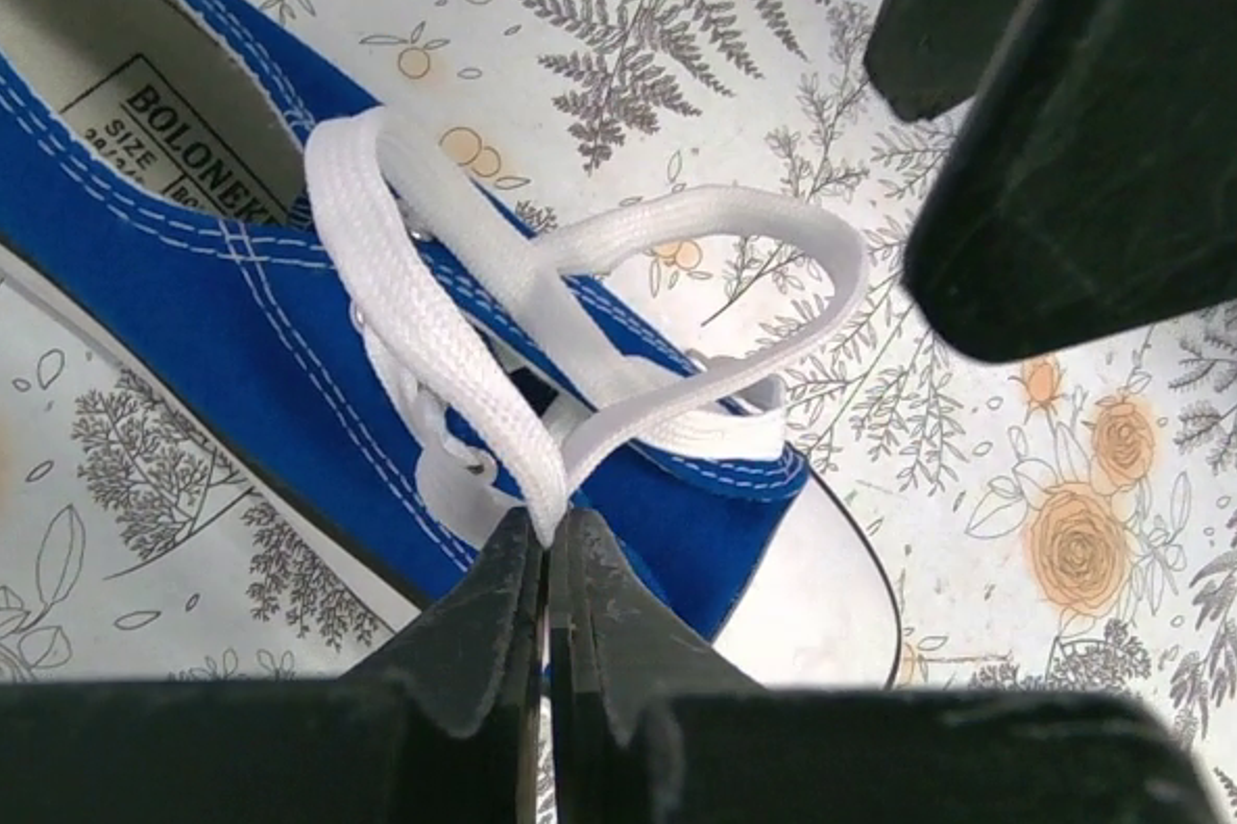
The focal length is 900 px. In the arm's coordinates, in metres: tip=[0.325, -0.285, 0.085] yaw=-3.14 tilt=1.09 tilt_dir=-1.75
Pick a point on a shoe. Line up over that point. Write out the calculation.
Shoe: at (311, 282)
Going straight down, the gripper lands at: (463, 546)
Offset right in the picture: about -0.042 m
Offset up in the picture: about 0.039 m
Picture right, in the arm's axes = (cos(yaw), sin(yaw)) = (cos(-3.14), sin(-3.14)) = (-1.000, -0.002)
Picture up, in the arm's axes = (-sin(yaw), cos(yaw)) = (0.002, -1.000)
Move = offset right * picture right + offset up * picture up = -0.042 * (-1.000, -0.002) + 0.039 * (0.002, -1.000) = (0.042, -0.039) m
New position = tip + move = (0.325, -0.285) + (0.042, -0.039) = (0.367, -0.324) m
Length of the move = sqrt(0.042^2 + (-0.039)^2) = 0.057 m
Lined up before the move (within 0.02 m)? 0.057 >= 0.02, so no
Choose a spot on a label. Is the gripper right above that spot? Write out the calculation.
Label: at (134, 119)
Going straight down, the gripper lands at: (463, 546)
Offset right in the picture: about -0.078 m
Offset up in the picture: about 0.085 m
Picture right, in the arm's axes = (cos(yaw), sin(yaw)) = (cos(-3.14), sin(-3.14)) = (-1.000, -0.002)
Picture up, in the arm's axes = (-sin(yaw), cos(yaw)) = (0.002, -1.000)
Move = offset right * picture right + offset up * picture up = -0.078 * (-1.000, -0.002) + 0.085 * (0.002, -1.000) = (0.078, -0.085) m
New position = tip + move = (0.325, -0.285) + (0.078, -0.085) = (0.403, -0.370) m
Length of the move = sqrt(0.078^2 + (-0.085)^2) = 0.115 m
Lined up (within 0.02 m)? 0.115 >= 0.02, so no
